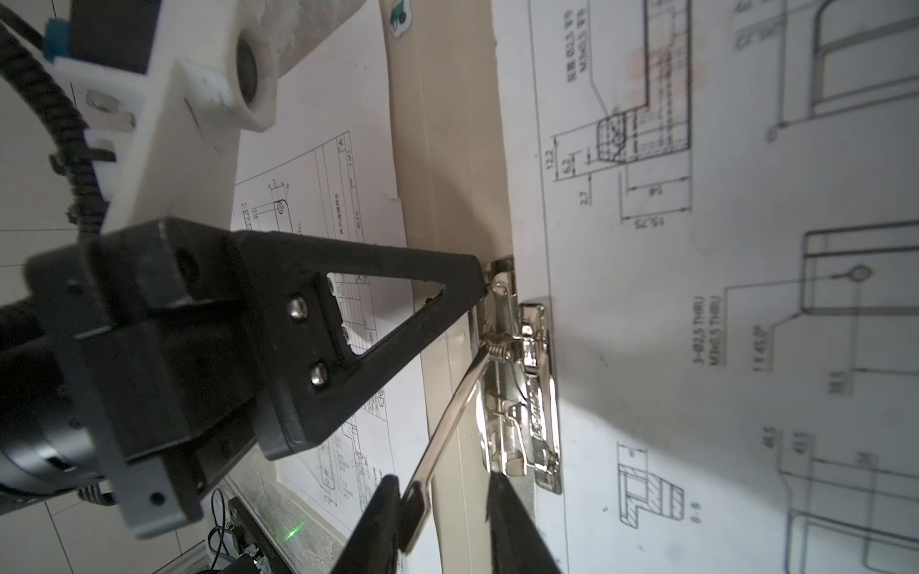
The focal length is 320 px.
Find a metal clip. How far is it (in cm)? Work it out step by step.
Pixel: (518, 397)
Edges: (509, 258), (520, 475)
Span in pixels = sqrt((520 - 509)^2 + (475 - 258)^2) = 217 px
Physical span: about 8.7 cm
Depth = focal length * physical span / span in pixels = 320 * 8.7 / 217 = 12.8 cm
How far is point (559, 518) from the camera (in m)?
0.131
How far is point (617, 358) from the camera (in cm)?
10.5
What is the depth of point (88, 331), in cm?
6.9
